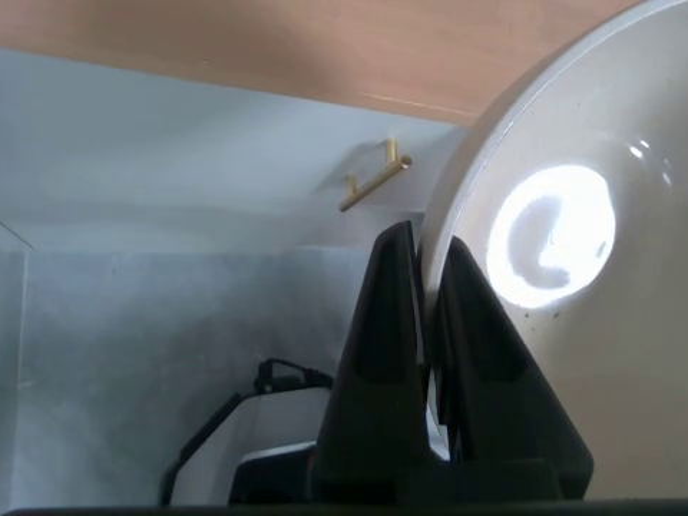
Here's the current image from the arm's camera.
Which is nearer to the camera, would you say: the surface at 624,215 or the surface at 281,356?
the surface at 624,215
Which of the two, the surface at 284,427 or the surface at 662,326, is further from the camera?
the surface at 284,427
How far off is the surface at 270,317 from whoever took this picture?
about 1.022 metres
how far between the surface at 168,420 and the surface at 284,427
about 0.284 metres
